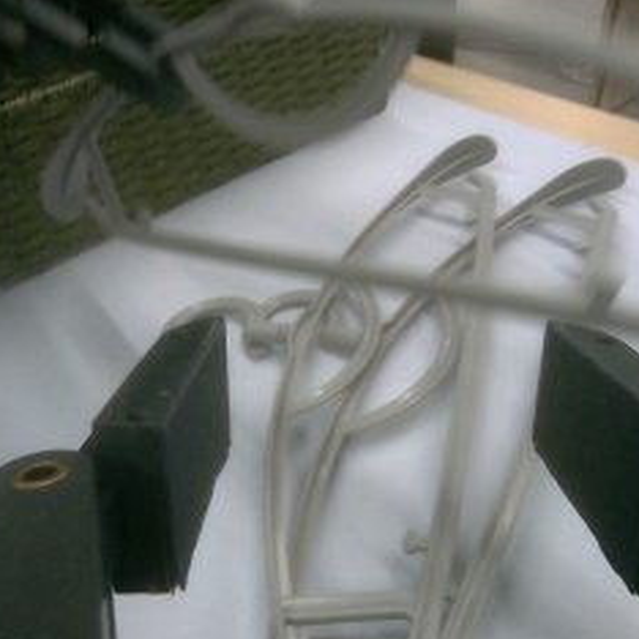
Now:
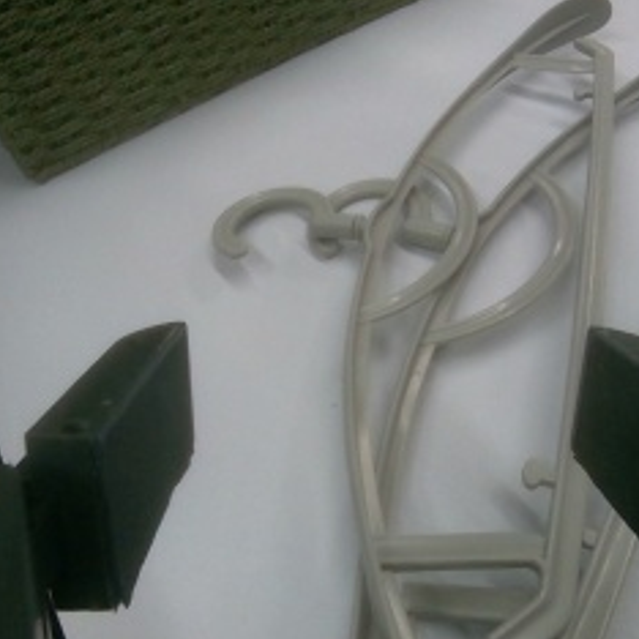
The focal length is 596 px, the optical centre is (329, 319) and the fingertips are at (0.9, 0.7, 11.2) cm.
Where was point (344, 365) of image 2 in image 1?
[266, 453]
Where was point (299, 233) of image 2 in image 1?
[234, 337]
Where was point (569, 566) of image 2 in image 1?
[434, 616]
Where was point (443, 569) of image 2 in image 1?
[335, 622]
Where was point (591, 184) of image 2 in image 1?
[474, 295]
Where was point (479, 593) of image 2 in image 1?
out of view
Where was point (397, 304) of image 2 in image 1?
[318, 397]
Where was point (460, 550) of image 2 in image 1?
[349, 605]
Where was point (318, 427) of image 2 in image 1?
[243, 507]
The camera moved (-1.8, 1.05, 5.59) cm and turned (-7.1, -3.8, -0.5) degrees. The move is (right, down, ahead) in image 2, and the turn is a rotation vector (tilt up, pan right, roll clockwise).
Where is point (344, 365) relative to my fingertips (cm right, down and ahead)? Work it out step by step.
In image 1: (266, 453)
Lens distortion: small
With the camera's turn undone = (266, 453) rotated by (7.1, 3.8, 0.5) degrees = (306, 376)
Shift in x = 306 − 344 = -38 px
Pixels from centre = 306 − 329 = -23 px
Depth = (focal length × move right − pixels from centre × move ahead) ÷ shift = (596 × (-1.8) − (-23) × 5.59) ÷ (-38) = (-1072.8 − (-128.57)) ÷ (-38) = -944.23 ÷ (-38) = 24.8 cm
Right of the camera = (x − centre x) × depth ÷ focal length = (344 − 329) × 24.8 ÷ 596 = 0.6 cm
Down from the camera = (y − centre y) × depth ÷ focal length = (365 − 319) × 24.8 ÷ 596 = 1.9 cm
Offset = (right, down, depth) − fingertips = (0.6, 1.9, 24.8) − (0.9, 0.7, 11.2) = (-0.3, 1.2, 13.6) cm
Between the fingers? no
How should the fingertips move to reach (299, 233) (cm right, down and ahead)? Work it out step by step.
In image 1: (234, 337)
Lens distortion: small
With the camera's turn undone = (234, 337) rotated by (7.1, 3.8, 0.5) degrees = (274, 262)
Shift in y = 262 − 233 = 29 px
Pixels from centre = 262 − 319 = -57 px
Depth = (focal length × move down − pixels from centre × move ahead) ÷ shift = (596 × 1.05 − (-57) × 5.59) ÷ 29 = (625.8 − (-318.63)) ÷ 29 = 944.43 ÷ 29 = 32.6 cm
Right of the camera = (x − centre x) × depth ÷ focal length = (299 − 329) × 32.6 ÷ 596 = -1.6 cm
Down from the camera = (y − centre y) × depth ÷ focal length = (233 − 319) × 32.6 ÷ 596 = -4.7 cm
Offset = (right, down, depth) − fingertips = (-1.6, -4.7, 32.6) − (0.9, 0.7, 11.2) = (-2.5, -5.4, 21.4) cm
Between the fingers? no
